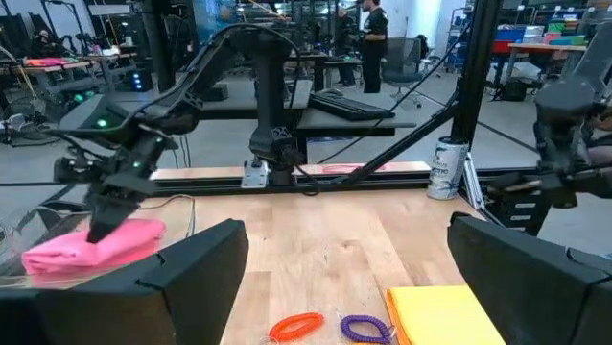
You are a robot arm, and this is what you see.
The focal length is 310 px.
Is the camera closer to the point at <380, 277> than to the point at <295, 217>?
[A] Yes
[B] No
A
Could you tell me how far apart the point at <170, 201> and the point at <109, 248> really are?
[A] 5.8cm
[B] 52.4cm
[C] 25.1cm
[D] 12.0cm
C
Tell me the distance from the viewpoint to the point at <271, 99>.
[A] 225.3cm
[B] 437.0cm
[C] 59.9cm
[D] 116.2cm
C
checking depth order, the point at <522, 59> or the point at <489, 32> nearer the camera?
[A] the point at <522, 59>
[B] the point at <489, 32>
B
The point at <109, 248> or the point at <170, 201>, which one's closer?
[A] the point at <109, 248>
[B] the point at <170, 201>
A
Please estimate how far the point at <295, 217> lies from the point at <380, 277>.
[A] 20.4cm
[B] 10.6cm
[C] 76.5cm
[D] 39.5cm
A
